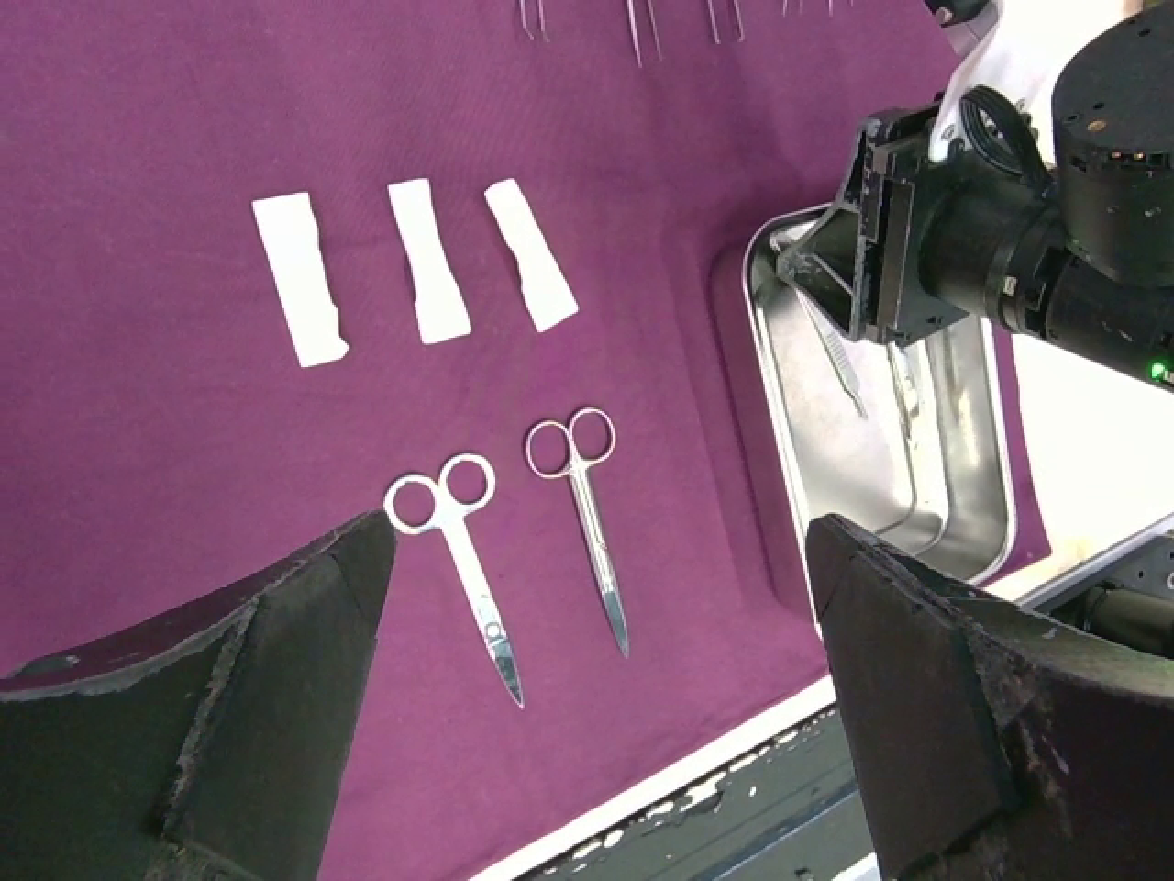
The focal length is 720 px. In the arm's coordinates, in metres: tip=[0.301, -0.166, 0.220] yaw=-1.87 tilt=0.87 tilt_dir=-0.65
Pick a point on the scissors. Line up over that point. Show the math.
Scissors: at (450, 512)
Spot straight below the gripper: (443, 454)
Error right in the picture ~ 0.003 m
Error up in the picture ~ -0.028 m
Picture right, in the arm's axes = (cos(yaw), sin(yaw)) = (cos(-1.87), sin(-1.87)) = (-0.295, -0.956)
Picture up, in the arm's axes = (-sin(yaw), cos(yaw)) = (0.956, -0.295)
Move = error right * picture right + error up * picture up = 0.003 * (-0.295, -0.956) + (-0.028) * (0.956, -0.295) = (-0.028, 0.005) m
Target = tip + move = (0.301, -0.166) + (-0.028, 0.005) = (0.273, -0.161) m
Length of the move = sqrt((-0.028)**2 + 0.005**2) = 0.028 m
Lined up already (within 0.02 m)? 0.028 >= 0.02, so no
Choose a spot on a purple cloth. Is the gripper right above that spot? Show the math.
Purple cloth: at (177, 457)
Spot straight below the gripper: (443, 454)
Error right in the picture ~ -0.111 m
Error up in the picture ~ 0.003 m
Picture right, in the arm's axes = (cos(yaw), sin(yaw)) = (cos(-1.87), sin(-1.87)) = (-0.295, -0.956)
Picture up, in the arm's axes = (-sin(yaw), cos(yaw)) = (0.956, -0.295)
Move = error right * picture right + error up * picture up = -0.111 * (-0.295, -0.956) + 0.003 * (0.956, -0.295) = (0.036, 0.105) m
Target = tip + move = (0.301, -0.166) + (0.036, 0.105) = (0.337, -0.061) m
Length of the move = sqrt(0.036**2 + 0.105**2) = 0.111 m
Lined up (within 0.02 m)? 0.111 >= 0.02, so no
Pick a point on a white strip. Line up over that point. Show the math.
White strip: at (287, 224)
Spot straight below the gripper: (443, 454)
Error right in the picture ~ -0.065 m
Error up in the picture ~ 0.100 m
Picture right, in the arm's axes = (cos(yaw), sin(yaw)) = (cos(-1.87), sin(-1.87)) = (-0.295, -0.956)
Picture up, in the arm's axes = (-sin(yaw), cos(yaw)) = (0.956, -0.295)
Move = error right * picture right + error up * picture up = -0.065 * (-0.295, -0.956) + 0.100 * (0.956, -0.295) = (0.115, 0.033) m
Target = tip + move = (0.301, -0.166) + (0.115, 0.033) = (0.416, -0.133) m
Length of the move = sqrt(0.115**2 + 0.033**2) = 0.120 m
Lined up already (within 0.02 m)? 0.120 >= 0.02, so no
